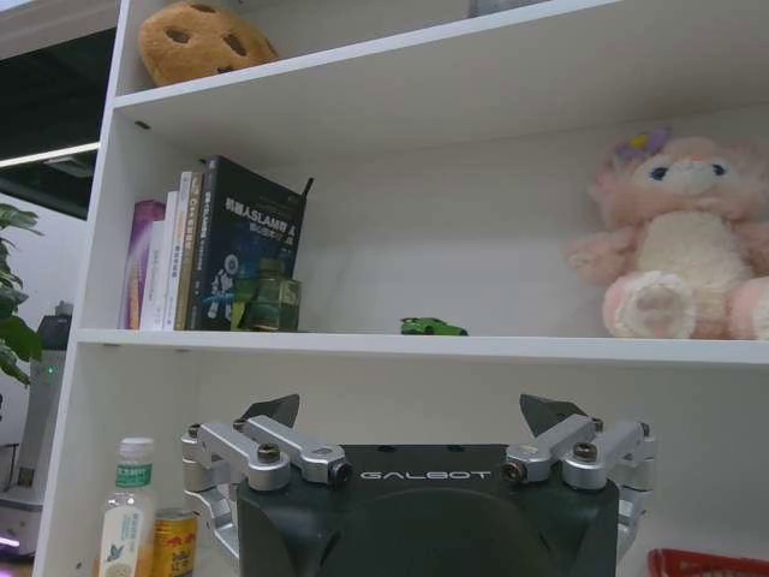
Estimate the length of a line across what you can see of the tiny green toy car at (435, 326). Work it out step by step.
Real size ≈ 6.1 cm
Edges: (401, 326), (455, 326)
Size in the image = 455 - 401 = 54 px
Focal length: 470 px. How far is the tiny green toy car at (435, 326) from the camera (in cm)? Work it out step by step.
Depth = focal length * real size / size in the image = 470 * 6.1 / 54 = 53.1 cm
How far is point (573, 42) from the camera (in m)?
0.50
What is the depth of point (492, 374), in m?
0.66
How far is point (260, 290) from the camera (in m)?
0.68
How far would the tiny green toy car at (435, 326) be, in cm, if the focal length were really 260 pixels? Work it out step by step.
Depth = focal length * real size / size in the image = 260 * 6.1 / 54 = 29.4 cm
